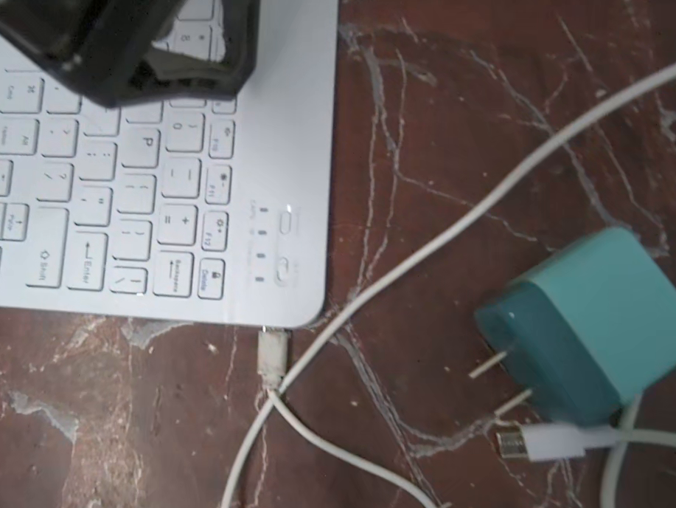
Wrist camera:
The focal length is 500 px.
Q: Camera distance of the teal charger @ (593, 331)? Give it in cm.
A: That's 16.5 centimeters.
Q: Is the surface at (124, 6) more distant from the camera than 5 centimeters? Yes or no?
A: Yes.
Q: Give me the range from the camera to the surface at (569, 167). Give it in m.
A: 0.202 meters, roughly.
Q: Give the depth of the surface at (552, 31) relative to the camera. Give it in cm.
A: The camera is 21.0 centimeters from the surface at (552, 31).
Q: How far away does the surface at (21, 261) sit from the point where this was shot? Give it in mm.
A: It's roughly 170 millimeters from the lens.
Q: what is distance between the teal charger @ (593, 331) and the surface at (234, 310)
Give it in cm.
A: Looks like 10.9 centimeters.
